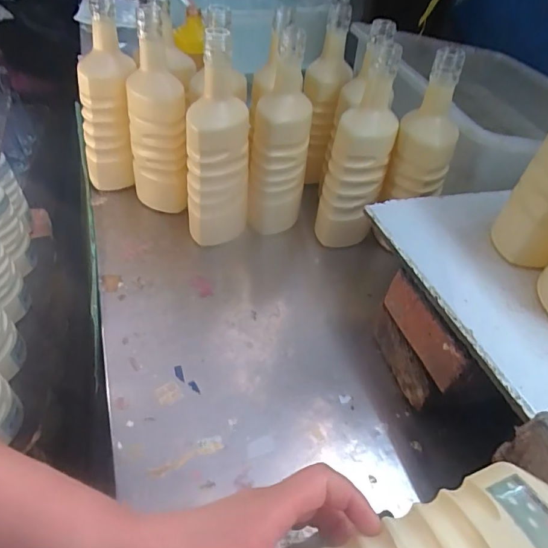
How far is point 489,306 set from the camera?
38.1cm

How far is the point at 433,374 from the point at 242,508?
0.755 feet

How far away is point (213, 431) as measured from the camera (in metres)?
0.396

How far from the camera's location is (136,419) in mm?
397

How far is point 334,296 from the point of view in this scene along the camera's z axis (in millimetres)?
539

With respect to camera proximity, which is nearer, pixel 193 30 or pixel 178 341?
pixel 178 341

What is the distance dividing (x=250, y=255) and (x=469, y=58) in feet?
1.796

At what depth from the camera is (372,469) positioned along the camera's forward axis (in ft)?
1.275

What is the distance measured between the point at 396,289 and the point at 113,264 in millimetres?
340

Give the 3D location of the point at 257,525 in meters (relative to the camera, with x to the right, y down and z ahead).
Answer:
(-0.009, 0.134, 0.230)

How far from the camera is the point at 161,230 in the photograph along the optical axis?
59.5 cm

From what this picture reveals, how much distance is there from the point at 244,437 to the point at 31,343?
51.4cm

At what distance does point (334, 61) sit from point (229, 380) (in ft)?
1.477

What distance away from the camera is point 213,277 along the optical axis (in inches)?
21.29

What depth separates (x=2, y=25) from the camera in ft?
3.762

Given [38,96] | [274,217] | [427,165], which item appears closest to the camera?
[427,165]

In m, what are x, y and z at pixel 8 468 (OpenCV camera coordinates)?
(-0.159, 0.116, 0.255)

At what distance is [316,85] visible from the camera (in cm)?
59.7

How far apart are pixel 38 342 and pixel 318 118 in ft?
1.980

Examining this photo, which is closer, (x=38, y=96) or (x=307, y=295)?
(x=307, y=295)

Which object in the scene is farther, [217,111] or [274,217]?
[274,217]

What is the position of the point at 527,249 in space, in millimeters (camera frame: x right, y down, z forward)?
(242, -23, 411)

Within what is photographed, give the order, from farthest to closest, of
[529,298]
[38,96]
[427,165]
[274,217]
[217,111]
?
1. [38,96]
2. [274,217]
3. [427,165]
4. [217,111]
5. [529,298]
